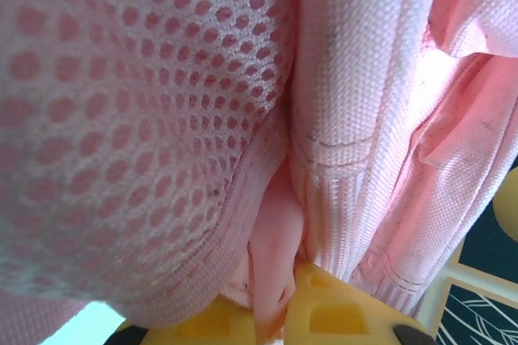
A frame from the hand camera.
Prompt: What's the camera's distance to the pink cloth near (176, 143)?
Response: Somewhere near 5.7 centimeters.

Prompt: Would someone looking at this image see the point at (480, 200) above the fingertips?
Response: Yes.

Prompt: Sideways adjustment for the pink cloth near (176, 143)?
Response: 1.6 centimeters left.

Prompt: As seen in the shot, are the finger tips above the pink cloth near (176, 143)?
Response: No.

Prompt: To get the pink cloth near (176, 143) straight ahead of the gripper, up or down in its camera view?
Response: Up, in the image.

